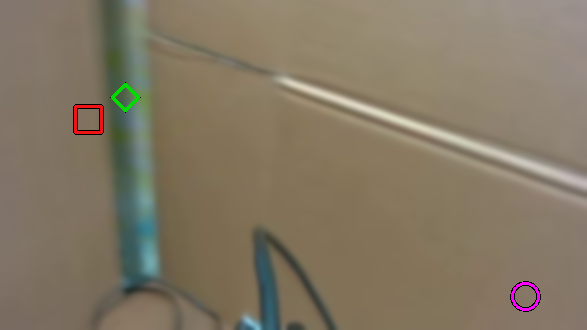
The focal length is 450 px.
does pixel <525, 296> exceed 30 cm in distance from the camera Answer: Yes
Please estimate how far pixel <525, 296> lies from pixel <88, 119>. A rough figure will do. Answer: 53 cm
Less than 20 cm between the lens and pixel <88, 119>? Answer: No
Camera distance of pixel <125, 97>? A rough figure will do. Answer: 59 cm
